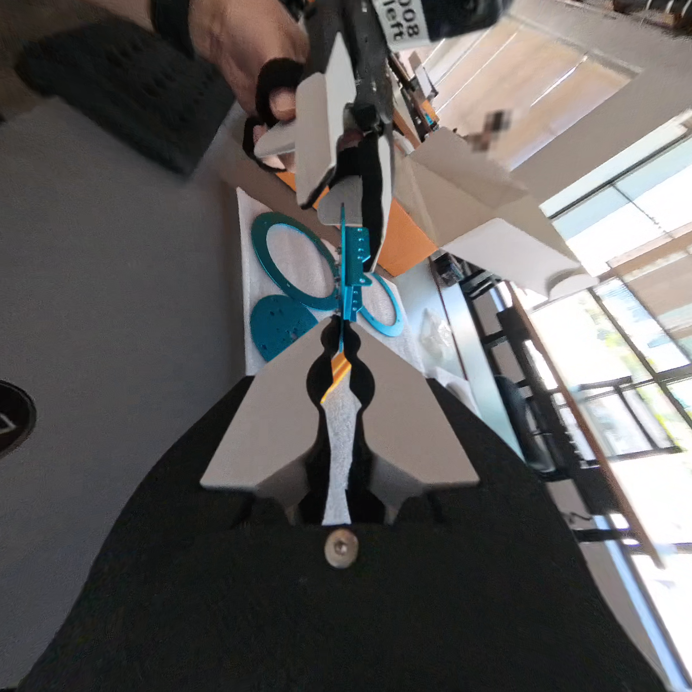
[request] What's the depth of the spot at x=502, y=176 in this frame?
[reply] In camera coordinates, the spot at x=502, y=176 has a depth of 2.2 feet.
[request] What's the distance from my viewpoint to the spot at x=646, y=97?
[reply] The spot at x=646, y=97 is at a depth of 10.9 feet.
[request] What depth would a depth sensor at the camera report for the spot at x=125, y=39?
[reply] From the lens, the spot at x=125, y=39 is about 0.8 feet away.
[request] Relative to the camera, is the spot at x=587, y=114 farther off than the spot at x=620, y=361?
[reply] yep
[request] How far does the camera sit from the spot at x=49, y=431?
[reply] The distance between the lens and the spot at x=49, y=431 is 0.4 feet.
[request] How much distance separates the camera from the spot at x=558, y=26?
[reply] The depth of the spot at x=558, y=26 is 15.8 feet.
